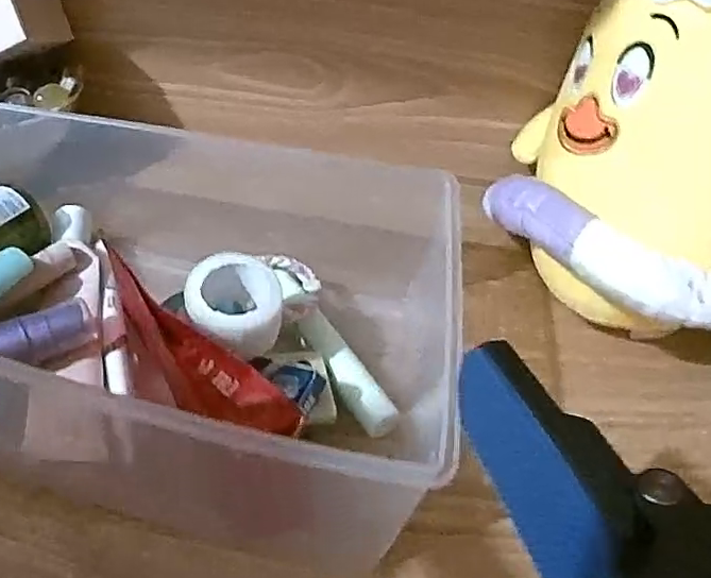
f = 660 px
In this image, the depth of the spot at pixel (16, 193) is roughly 0.287 m.
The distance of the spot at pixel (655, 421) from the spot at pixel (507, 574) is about 0.116 m.
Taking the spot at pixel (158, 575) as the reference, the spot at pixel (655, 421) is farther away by 0.086 m.
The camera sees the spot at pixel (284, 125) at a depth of 0.419 m.
